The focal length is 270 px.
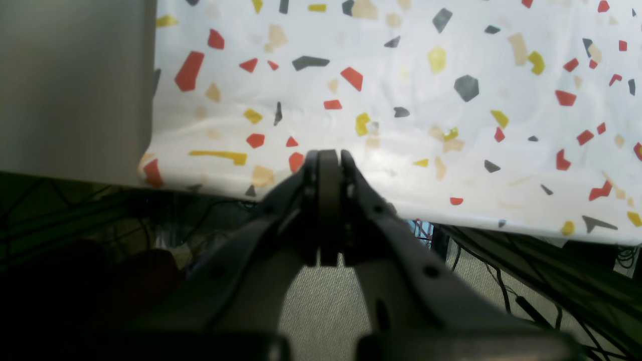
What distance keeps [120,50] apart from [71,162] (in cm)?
6.8

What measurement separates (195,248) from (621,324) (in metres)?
1.002

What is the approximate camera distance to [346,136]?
15.3 cm

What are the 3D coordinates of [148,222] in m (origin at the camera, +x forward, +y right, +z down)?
(0.796, -0.522, 0.114)

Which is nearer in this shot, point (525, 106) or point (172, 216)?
point (525, 106)

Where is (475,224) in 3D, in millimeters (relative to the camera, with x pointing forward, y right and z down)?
(152, 84, 23)

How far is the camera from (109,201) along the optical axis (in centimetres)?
63.5

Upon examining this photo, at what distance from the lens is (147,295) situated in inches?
22.63

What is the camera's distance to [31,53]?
144 millimetres

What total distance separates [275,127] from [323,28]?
0.060 meters

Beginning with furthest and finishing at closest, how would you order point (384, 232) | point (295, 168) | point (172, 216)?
1. point (172, 216)
2. point (295, 168)
3. point (384, 232)

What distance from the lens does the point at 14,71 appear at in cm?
14.5

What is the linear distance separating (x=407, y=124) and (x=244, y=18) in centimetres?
10.5

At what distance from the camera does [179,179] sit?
0.450 feet

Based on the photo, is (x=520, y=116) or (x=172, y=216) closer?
(x=520, y=116)

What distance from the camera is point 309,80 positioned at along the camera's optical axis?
15.1 cm

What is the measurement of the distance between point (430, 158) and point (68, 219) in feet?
2.172

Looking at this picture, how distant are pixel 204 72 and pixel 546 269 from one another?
51.3cm

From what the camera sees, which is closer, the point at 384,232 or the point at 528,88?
the point at 384,232

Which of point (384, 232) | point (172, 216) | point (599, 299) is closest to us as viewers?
point (384, 232)

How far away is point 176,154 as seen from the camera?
5.49 inches

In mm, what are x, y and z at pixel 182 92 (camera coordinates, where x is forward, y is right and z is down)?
(141, -74, -48)

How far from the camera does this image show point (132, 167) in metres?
0.154
